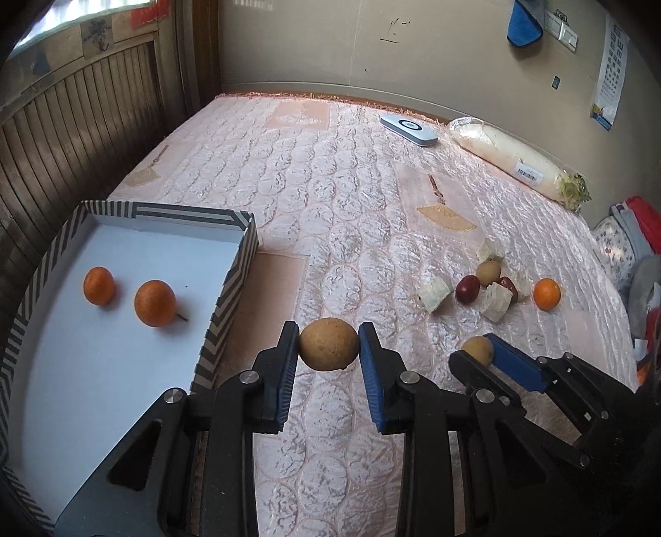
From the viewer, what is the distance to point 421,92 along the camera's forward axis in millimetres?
551

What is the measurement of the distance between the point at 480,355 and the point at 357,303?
9.5cm

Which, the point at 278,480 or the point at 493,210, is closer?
the point at 278,480

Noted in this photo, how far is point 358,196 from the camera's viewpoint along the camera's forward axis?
0.258m

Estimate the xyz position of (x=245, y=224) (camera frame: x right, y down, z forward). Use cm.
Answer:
(-6.3, -3.5, 18.6)

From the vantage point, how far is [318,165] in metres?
0.285

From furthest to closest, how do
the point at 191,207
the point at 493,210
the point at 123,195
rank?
the point at 493,210 > the point at 123,195 > the point at 191,207

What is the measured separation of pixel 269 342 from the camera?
0.162 meters

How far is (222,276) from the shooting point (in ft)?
0.607

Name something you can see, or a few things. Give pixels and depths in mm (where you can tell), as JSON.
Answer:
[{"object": "wall calendar", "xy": [611, 62]}, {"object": "striped box", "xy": [231, 285], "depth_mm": 151}, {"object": "larger brown fruit", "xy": [328, 345], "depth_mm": 107}, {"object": "quilted bedspread", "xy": [330, 186], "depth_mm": 261}]

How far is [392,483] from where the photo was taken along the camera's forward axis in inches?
4.45

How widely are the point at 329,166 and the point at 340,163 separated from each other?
17mm

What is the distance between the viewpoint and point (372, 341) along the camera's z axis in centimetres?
10.2

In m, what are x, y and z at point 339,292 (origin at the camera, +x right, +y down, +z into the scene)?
(0.009, 0.016, 0.189)

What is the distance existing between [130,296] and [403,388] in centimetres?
20.8

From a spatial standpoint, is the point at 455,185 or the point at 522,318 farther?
the point at 455,185

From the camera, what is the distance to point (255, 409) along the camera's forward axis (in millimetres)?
68
